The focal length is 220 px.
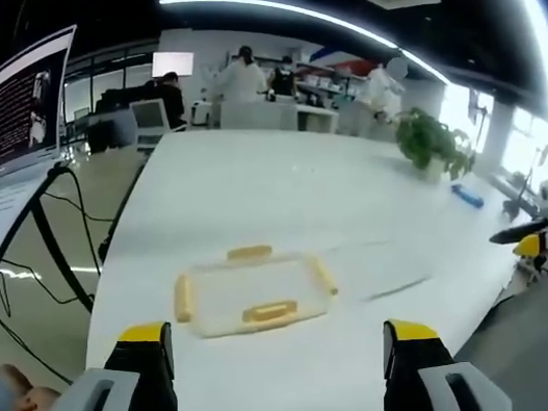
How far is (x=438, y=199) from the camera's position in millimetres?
627

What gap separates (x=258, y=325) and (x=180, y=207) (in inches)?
11.89

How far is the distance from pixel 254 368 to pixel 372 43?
5517 mm

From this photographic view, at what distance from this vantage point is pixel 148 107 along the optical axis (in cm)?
162.9

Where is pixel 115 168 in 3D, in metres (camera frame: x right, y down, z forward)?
(-2.242, -0.573, 2.521)

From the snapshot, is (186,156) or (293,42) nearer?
(186,156)

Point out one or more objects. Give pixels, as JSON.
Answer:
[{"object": "clear container", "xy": [253, 292]}]

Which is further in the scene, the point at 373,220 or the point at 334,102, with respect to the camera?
the point at 334,102

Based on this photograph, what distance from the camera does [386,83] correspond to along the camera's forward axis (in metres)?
1.356

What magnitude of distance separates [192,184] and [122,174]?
2567 mm

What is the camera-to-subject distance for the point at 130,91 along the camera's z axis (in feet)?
10.096

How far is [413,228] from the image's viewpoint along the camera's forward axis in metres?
0.437

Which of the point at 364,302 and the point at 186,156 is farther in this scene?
the point at 186,156

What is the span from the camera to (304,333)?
220mm

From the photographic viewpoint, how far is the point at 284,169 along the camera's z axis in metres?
0.650

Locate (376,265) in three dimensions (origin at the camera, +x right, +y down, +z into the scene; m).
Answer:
(0.169, 0.097, 0.325)

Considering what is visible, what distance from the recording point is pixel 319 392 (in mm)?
156

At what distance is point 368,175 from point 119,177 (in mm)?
2761
